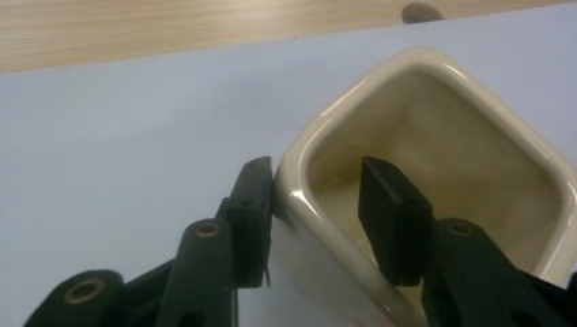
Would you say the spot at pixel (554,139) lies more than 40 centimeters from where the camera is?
No
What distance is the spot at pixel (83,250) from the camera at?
Roughly 15.8 centimeters
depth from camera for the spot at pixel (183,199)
Roughly 17.6 centimeters
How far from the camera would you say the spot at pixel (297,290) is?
Roughly 16.9 centimeters
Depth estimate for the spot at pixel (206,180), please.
Roughly 18.2 centimeters
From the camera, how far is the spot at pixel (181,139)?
Roughly 18.9 centimeters
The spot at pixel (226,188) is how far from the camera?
Roughly 18.3 centimeters
